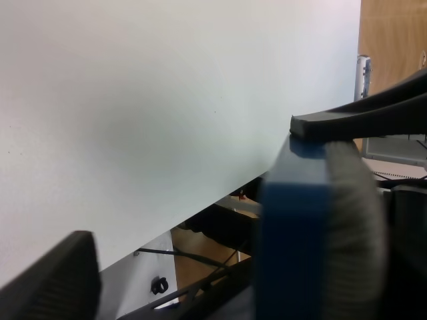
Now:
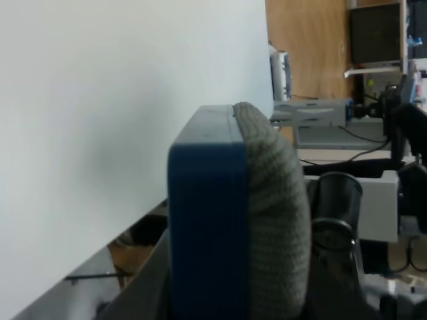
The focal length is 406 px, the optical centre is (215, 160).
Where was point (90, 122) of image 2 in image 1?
[182, 101]
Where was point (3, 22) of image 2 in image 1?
out of view
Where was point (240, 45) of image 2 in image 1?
[330, 42]
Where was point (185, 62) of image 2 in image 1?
[276, 53]
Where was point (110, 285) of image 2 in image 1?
[167, 262]
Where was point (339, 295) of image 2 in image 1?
on the gripper
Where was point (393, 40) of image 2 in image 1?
out of view
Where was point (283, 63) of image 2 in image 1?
[364, 68]
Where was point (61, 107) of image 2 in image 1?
[159, 83]
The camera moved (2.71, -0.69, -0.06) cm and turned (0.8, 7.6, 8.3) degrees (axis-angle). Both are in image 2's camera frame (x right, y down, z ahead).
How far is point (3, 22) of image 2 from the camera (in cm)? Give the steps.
In image 1: out of view, so can't triangulate
Depth by eye: about 31.1 cm
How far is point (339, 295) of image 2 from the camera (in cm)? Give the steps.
In image 1: it moves with the camera, so can't triangulate
Depth by eye: about 8.1 cm
